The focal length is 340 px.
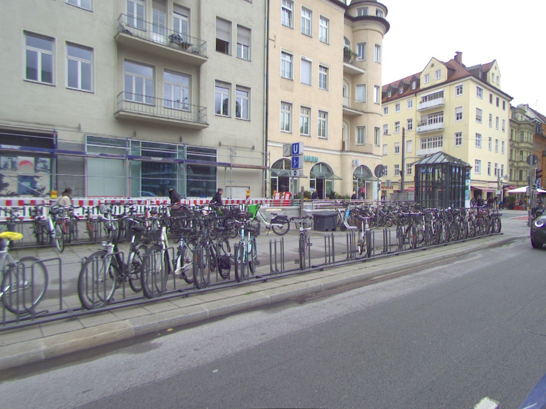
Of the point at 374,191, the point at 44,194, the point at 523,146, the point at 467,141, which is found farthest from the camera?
the point at 523,146

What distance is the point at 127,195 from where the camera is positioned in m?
19.1

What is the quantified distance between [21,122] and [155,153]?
19.6 ft

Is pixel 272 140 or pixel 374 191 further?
pixel 374 191

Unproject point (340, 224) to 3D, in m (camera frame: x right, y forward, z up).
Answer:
(3.18, 15.84, -0.91)

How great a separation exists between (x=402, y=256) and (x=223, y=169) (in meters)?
16.1

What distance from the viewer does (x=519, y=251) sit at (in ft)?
31.0

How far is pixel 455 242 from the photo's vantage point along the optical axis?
1058 centimetres

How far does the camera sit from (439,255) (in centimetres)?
821

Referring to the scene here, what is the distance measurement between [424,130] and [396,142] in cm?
662

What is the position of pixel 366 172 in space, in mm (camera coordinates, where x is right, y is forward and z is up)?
(8634, 30751, 2835)

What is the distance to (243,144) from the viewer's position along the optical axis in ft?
76.1

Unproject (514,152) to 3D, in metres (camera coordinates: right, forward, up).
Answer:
(41.78, 56.50, 8.69)

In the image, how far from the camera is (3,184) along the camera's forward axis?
15664 mm

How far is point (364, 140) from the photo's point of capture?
102 feet

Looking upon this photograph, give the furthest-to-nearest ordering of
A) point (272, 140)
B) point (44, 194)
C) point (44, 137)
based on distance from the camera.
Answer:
point (272, 140) → point (44, 137) → point (44, 194)

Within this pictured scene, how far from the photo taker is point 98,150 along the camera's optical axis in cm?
1856

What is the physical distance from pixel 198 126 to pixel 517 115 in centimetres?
6185

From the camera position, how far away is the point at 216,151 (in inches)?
856

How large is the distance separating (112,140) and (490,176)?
170ft

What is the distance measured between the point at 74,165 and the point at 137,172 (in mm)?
3019

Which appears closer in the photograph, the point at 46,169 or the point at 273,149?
the point at 46,169
